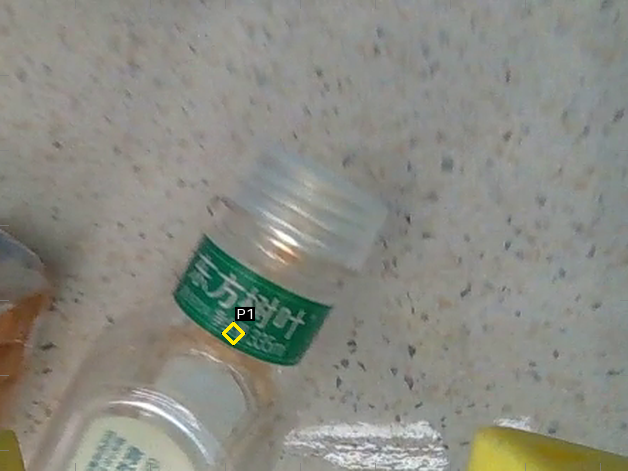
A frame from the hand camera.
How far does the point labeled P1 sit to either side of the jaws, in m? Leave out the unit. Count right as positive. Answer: -0.002
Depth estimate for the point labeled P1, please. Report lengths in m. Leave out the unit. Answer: 0.132
